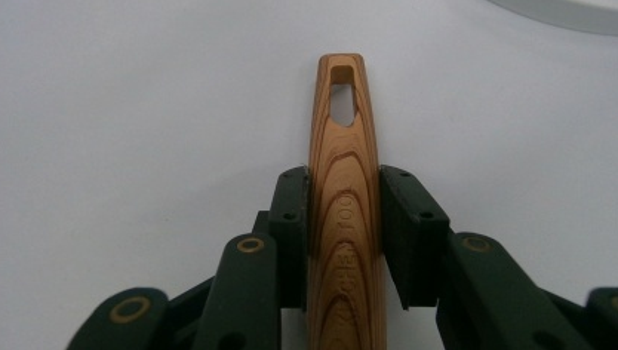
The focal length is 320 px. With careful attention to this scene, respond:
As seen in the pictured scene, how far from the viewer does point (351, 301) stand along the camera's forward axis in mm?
75

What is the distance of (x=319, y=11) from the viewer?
0.127m

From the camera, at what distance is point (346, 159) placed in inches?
3.50

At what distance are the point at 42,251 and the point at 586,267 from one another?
183mm

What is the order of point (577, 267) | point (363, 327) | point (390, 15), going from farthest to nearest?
1. point (390, 15)
2. point (577, 267)
3. point (363, 327)

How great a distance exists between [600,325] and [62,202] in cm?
15.1

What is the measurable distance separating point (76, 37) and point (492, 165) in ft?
0.547

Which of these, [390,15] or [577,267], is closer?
[577,267]

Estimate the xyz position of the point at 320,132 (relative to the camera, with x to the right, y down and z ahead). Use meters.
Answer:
(0.003, -0.012, 0.093)

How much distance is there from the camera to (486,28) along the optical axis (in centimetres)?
12.4

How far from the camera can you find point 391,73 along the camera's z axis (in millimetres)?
121

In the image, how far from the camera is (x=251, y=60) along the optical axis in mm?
123

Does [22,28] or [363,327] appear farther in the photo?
[22,28]

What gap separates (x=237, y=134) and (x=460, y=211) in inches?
3.25

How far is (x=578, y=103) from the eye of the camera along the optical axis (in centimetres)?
11.7

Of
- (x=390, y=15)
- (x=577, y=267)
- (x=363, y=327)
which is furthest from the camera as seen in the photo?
(x=390, y=15)

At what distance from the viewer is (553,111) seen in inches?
4.57

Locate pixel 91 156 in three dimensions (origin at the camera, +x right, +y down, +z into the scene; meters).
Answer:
(-0.080, -0.007, 0.116)

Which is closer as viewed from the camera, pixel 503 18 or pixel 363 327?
pixel 363 327

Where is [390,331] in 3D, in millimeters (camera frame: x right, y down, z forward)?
(26, 50, 102)

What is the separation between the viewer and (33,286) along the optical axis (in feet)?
0.352

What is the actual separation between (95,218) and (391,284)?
0.102 m

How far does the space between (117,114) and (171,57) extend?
0.098 feet
